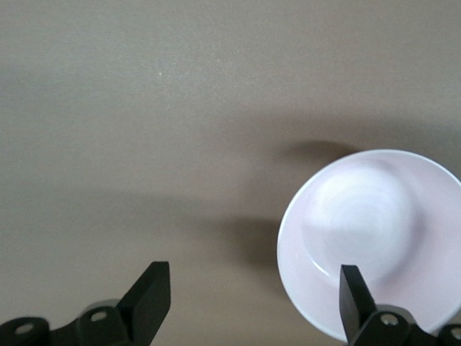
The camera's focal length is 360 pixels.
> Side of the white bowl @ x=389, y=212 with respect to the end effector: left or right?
right
